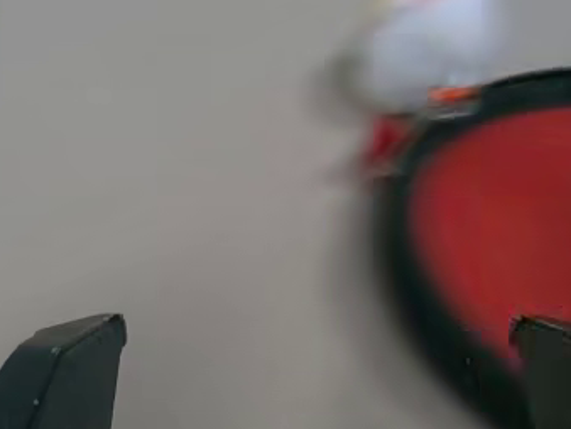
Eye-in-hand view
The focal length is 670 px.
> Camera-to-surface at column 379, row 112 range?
about 0.269 metres
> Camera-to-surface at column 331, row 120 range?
about 0.270 metres
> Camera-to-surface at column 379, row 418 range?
about 0.165 metres
